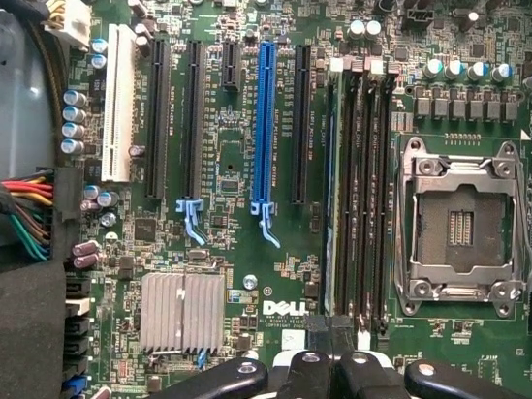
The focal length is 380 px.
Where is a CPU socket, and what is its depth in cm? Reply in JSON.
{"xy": [461, 233], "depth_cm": 22.3}
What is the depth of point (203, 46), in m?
0.215
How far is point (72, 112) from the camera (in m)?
0.211
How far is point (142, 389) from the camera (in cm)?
21.8
